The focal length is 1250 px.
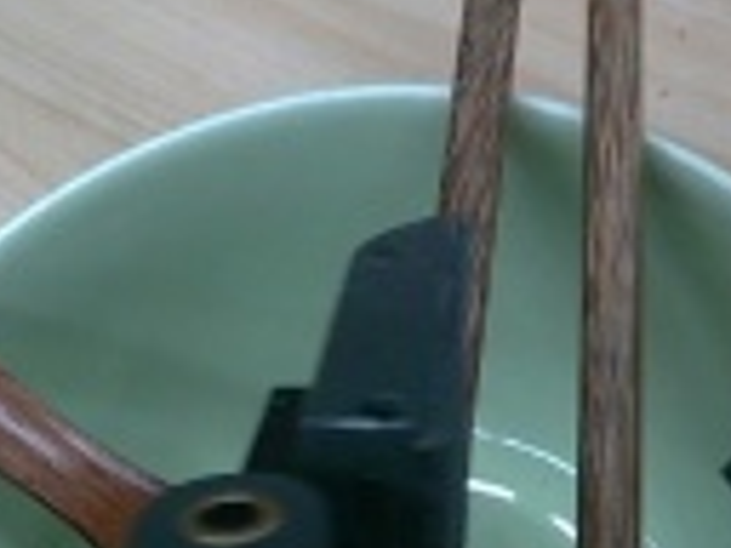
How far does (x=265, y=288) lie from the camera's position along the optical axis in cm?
16.9

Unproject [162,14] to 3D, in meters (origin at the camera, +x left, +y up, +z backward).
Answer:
(0.041, 0.054, -0.261)

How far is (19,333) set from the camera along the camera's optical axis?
0.154 metres

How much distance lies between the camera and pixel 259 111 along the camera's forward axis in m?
0.154

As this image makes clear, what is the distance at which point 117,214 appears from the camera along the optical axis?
15.5cm

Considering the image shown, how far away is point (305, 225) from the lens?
6.47 inches

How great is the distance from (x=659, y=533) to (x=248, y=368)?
61mm

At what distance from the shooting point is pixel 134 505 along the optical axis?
141 mm

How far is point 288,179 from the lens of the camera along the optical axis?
159 millimetres

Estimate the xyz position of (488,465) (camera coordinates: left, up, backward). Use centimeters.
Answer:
(-1.8, -2.7, -17.7)

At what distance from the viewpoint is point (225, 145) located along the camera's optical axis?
15.5 cm

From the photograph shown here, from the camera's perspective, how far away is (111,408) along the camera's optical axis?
0.547 feet

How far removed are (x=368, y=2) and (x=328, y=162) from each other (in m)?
0.106

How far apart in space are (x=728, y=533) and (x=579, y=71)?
108 mm

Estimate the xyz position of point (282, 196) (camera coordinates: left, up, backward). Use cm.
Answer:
(1.0, 1.0, -16.1)

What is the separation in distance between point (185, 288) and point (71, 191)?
21 millimetres
